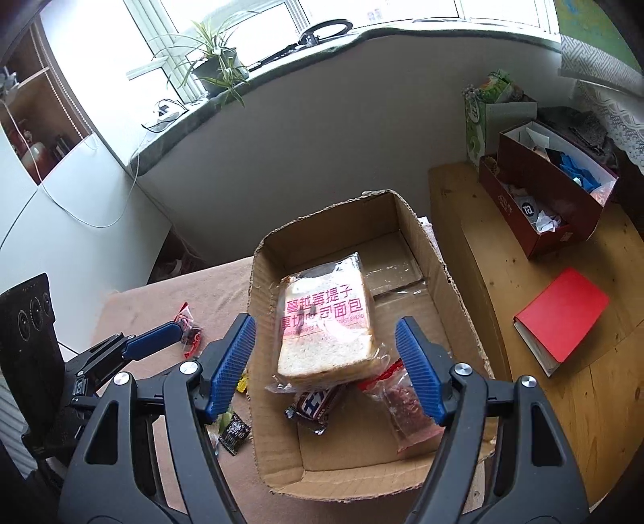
Distance from camera: which is greater, the point at (339, 217) or the point at (137, 141)? Answer: The point at (137, 141).
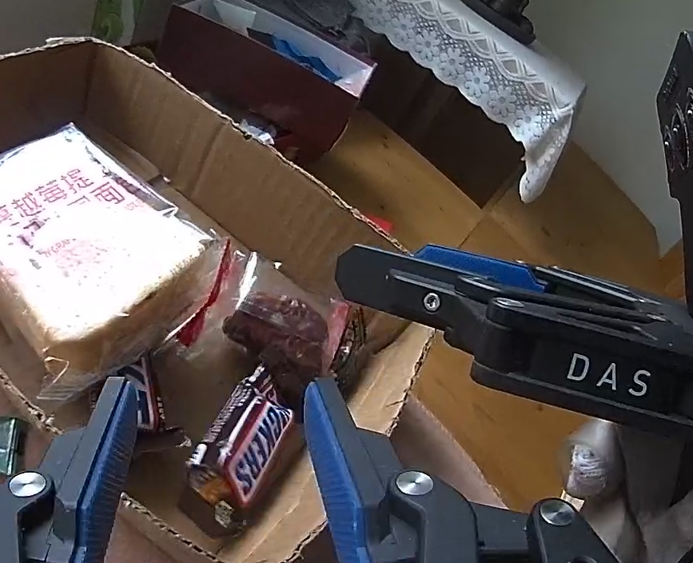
Distance from camera: which is greater, the point at (285, 240) or the point at (419, 316)? Answer: The point at (285, 240).
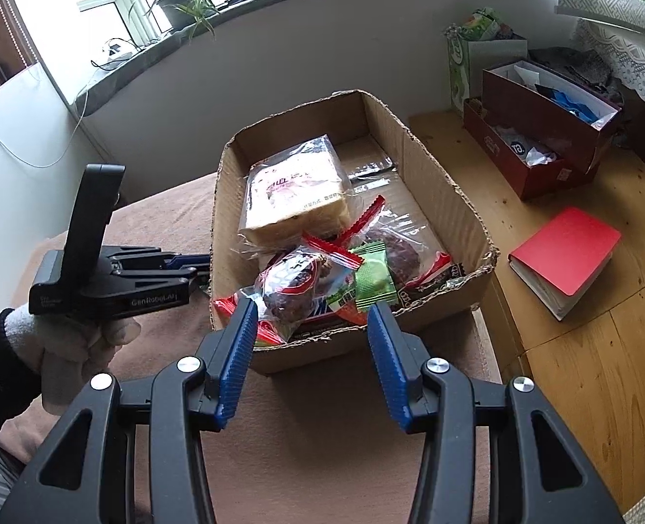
Distance from camera: which is greater, the point at (455, 250) or the point at (308, 41)? Answer: The point at (308, 41).
